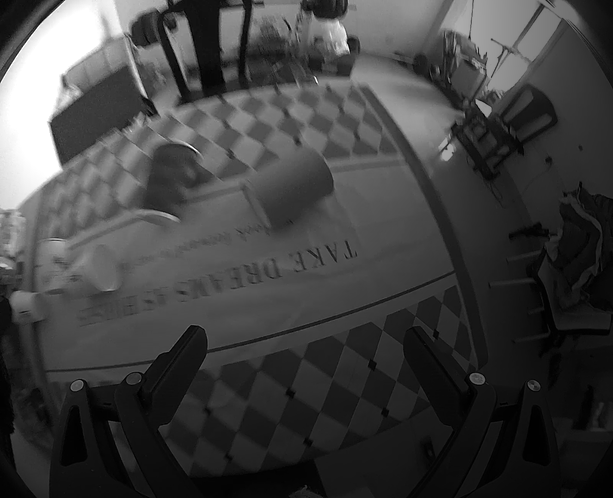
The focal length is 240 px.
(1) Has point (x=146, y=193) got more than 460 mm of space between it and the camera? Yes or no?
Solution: No
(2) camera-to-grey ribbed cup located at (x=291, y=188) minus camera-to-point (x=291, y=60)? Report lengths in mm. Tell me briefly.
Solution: Estimated -1062 mm.
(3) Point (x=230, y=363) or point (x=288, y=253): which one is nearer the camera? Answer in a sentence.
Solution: It's point (x=230, y=363).
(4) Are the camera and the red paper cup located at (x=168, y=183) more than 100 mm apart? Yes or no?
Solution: Yes
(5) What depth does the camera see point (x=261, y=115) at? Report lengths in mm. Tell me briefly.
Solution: Around 406 mm.
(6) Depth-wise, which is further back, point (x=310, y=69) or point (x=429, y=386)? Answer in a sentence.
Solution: I'd go with point (x=310, y=69).
